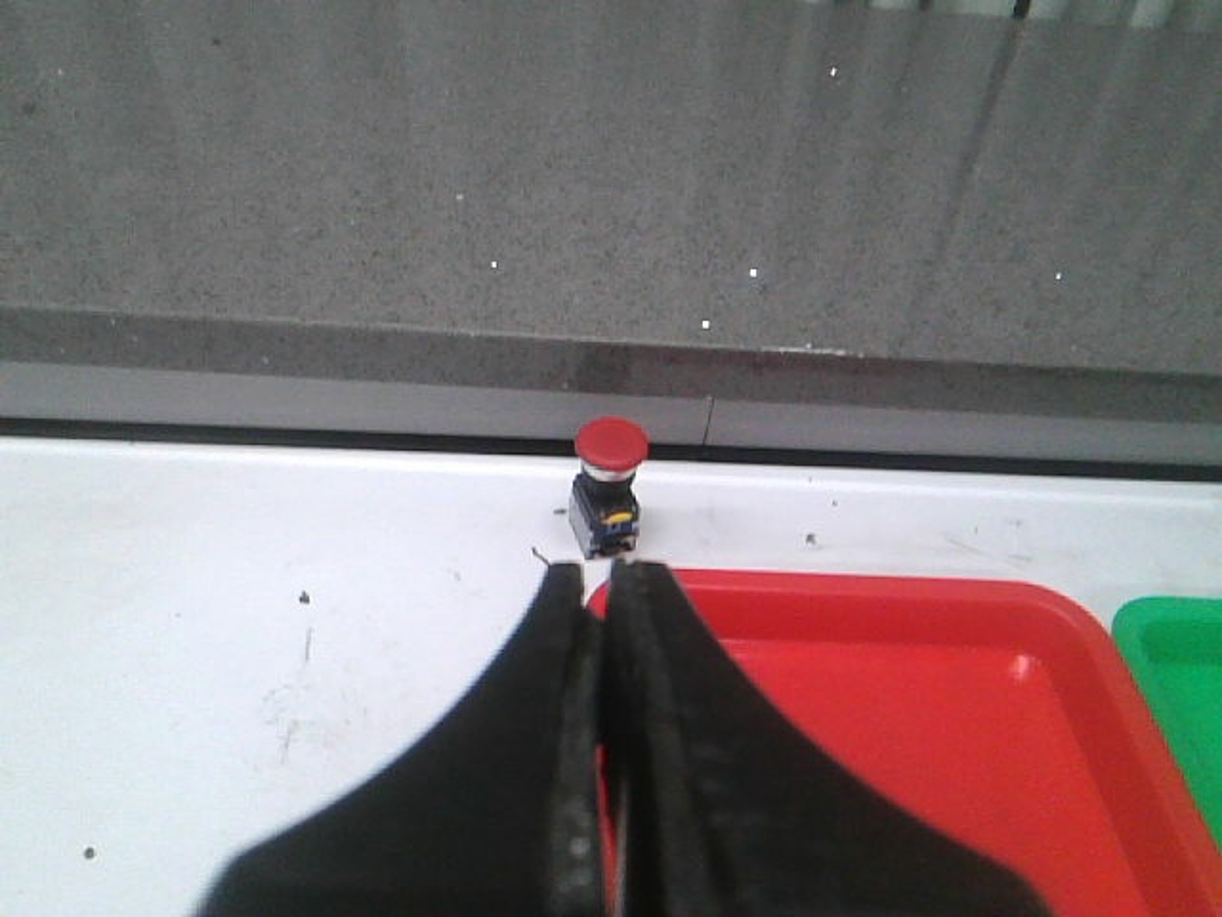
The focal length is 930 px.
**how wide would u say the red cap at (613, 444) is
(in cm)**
3.7

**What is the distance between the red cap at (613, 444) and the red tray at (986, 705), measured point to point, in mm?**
223

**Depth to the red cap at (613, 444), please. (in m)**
0.481

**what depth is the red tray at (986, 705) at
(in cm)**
46.2

